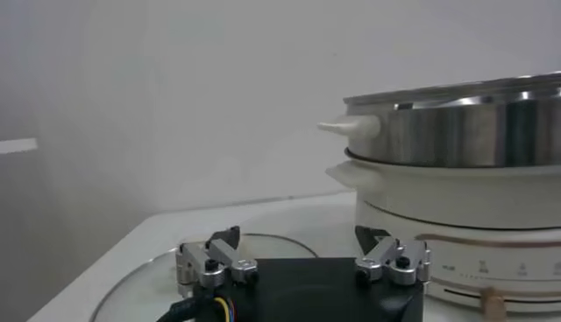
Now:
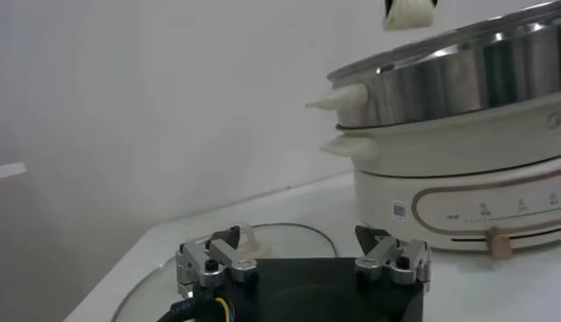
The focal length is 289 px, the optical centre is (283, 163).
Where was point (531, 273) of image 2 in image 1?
out of view
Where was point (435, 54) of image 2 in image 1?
[456, 102]
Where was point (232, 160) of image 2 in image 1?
[236, 162]
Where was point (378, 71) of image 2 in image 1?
[395, 107]
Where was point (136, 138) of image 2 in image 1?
[144, 127]
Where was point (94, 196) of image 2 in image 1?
[95, 177]
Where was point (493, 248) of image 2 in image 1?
[487, 307]
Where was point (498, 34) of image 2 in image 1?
[525, 93]
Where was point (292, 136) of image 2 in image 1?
[299, 148]
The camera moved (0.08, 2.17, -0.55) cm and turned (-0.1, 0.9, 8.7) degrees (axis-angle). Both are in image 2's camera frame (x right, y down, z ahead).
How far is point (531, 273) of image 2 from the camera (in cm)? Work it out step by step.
Same point in image 1: out of view, so can't triangulate
Estimated depth ≈ 25.2 cm
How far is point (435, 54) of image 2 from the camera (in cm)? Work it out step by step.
Same point in image 1: (456, 102)
Lens distortion: small
Corrected for the turn = (456, 102) rotated by (0.1, -0.9, -8.7) degrees = (439, 77)
Parallax in y = 77 - 54 = 23 px
Pixels from centre = 77 - 163 = -86 px
Depth = (focal length × move down - pixels from centre × move ahead) / parallax = (289 × 2.17 - (-86) × (-0.55)) / 23 = (627.13 - 47.3) / 23 = 579.83 / 23 = 25.2 cm
